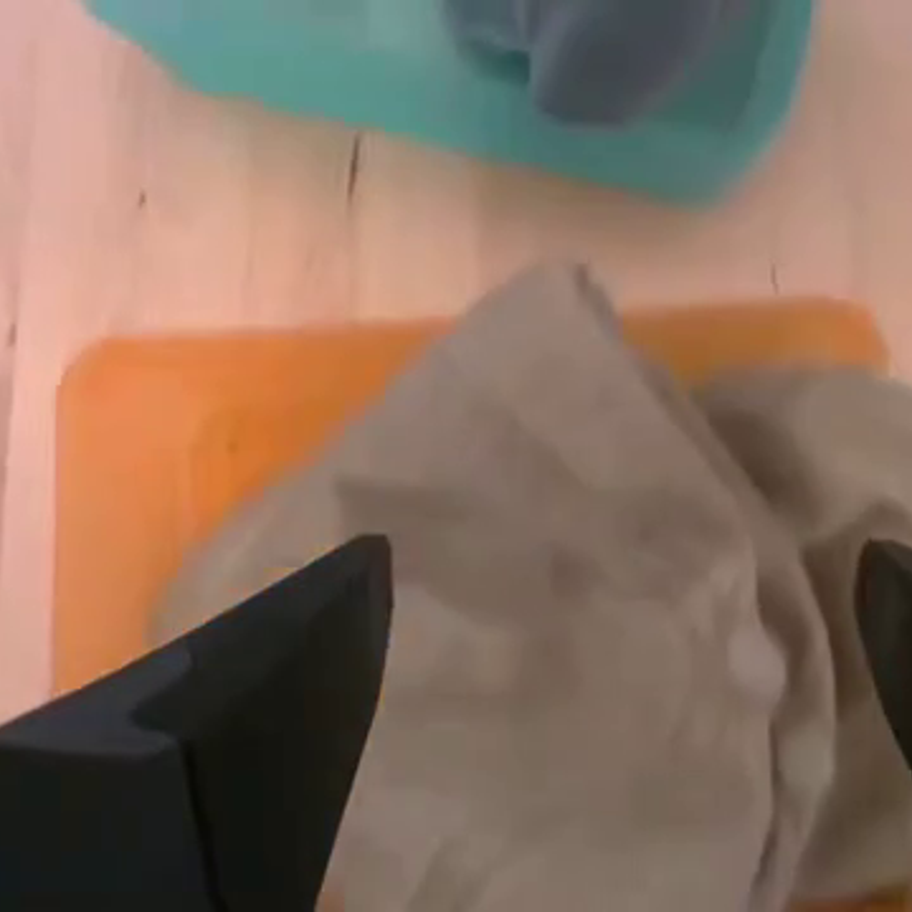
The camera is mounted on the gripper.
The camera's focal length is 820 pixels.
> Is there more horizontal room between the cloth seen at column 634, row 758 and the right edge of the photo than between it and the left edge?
no
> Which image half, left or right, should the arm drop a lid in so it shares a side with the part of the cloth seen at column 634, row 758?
right
